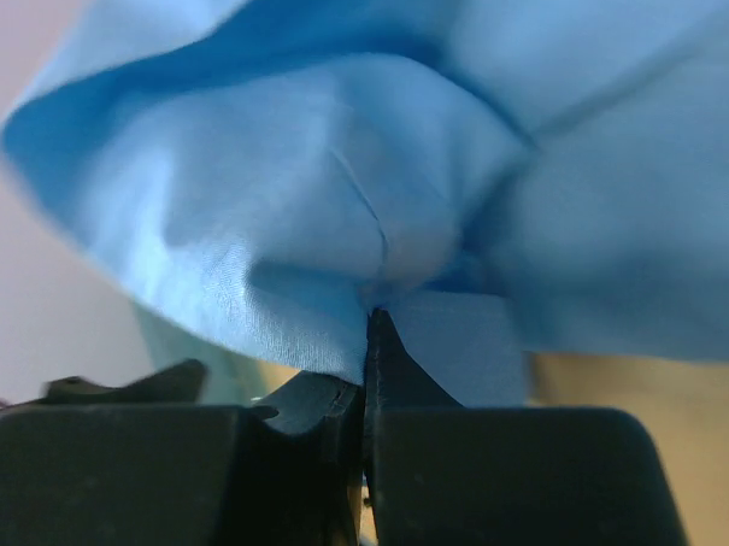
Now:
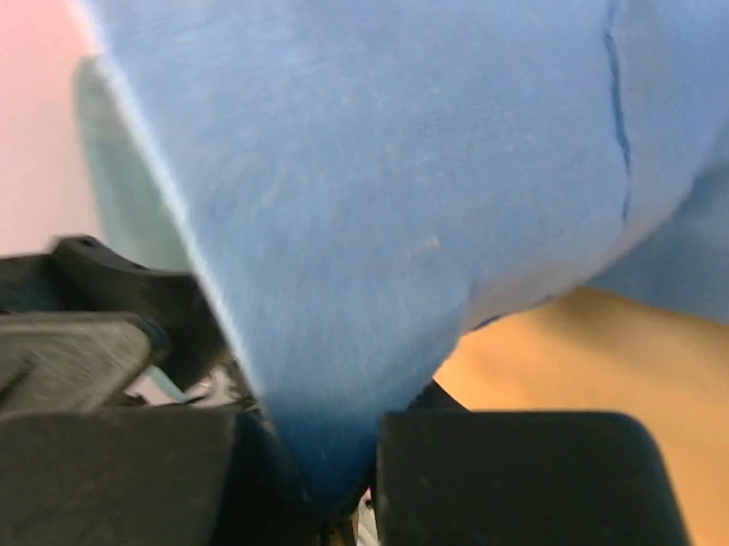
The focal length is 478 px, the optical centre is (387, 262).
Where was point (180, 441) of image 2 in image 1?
on the gripper
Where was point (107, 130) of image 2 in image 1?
[145, 320]
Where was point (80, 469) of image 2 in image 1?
on the gripper
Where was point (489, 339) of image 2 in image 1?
hidden
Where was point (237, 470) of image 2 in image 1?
on the gripper
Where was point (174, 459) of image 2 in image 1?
on the gripper
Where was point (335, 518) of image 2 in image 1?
on the gripper
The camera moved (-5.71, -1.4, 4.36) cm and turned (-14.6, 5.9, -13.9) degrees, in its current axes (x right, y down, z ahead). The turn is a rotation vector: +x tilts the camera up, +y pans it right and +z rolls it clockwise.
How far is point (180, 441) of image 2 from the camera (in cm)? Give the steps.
Same point in image 1: it moves with the camera, so can't triangulate
Depth ≈ 3.2 cm
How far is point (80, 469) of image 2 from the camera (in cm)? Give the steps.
Same point in image 1: it moves with the camera, so can't triangulate
Depth ≈ 3.1 cm
